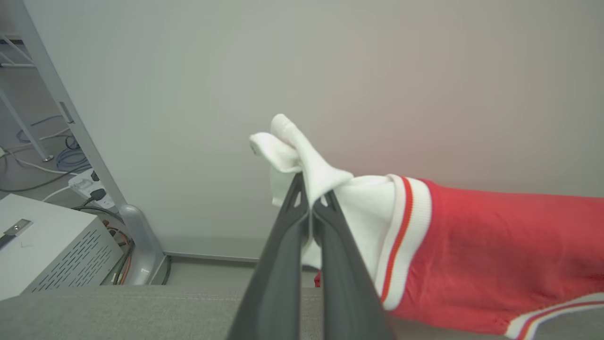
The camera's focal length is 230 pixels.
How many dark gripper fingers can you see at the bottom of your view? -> Two fingers
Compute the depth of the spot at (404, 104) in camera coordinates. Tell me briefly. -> It's roughly 28.3 cm from the lens.
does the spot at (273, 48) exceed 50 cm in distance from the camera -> Nope
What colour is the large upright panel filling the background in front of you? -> Light grey
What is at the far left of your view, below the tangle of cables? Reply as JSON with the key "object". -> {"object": "white box"}
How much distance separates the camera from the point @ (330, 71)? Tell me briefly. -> It's roughly 26.3 cm from the lens.
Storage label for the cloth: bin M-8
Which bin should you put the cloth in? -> The cloth should go in bin M-8.
